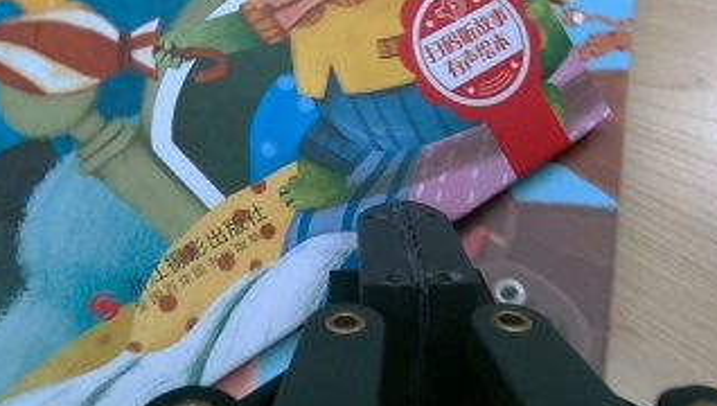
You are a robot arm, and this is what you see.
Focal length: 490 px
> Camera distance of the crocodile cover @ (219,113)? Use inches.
3.9
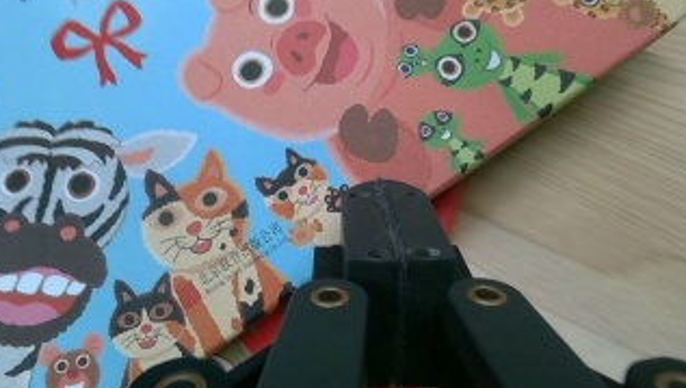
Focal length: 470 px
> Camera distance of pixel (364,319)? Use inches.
2.5
